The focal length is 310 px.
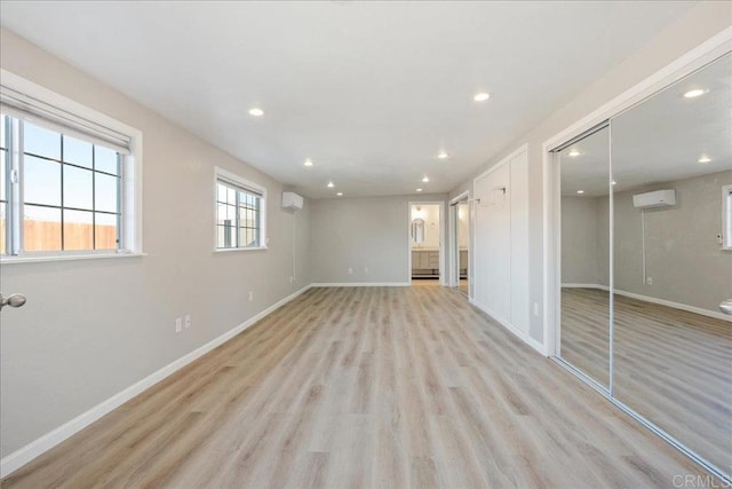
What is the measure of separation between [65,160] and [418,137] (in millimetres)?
2957

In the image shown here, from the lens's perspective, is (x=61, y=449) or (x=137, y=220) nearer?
(x=61, y=449)

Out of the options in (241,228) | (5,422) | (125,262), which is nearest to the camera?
(5,422)

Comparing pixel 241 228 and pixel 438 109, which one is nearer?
pixel 438 109

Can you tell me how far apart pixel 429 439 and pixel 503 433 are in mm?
453

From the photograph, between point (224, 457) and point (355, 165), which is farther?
point (355, 165)

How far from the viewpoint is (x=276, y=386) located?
8.05 feet

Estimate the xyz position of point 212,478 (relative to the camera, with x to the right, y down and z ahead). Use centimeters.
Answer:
(-75, 114, 150)

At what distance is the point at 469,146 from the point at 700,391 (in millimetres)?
2924

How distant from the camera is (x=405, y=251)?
26.5ft

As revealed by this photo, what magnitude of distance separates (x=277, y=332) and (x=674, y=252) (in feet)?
12.7

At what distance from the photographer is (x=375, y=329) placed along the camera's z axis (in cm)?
409

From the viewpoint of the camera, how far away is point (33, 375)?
167 cm

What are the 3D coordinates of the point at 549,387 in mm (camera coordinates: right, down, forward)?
(1425, 1110, 2389)

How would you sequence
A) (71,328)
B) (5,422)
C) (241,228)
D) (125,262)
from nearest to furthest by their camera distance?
(5,422), (71,328), (125,262), (241,228)

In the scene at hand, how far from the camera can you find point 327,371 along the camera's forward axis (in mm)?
2740

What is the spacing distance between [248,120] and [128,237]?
141cm

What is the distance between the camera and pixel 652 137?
202 centimetres

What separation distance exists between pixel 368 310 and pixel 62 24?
15.0ft

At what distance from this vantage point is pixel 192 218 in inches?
123

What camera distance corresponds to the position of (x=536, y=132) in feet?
10.3

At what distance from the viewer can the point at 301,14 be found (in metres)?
1.54

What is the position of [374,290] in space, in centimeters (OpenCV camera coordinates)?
(21, 111, 746)
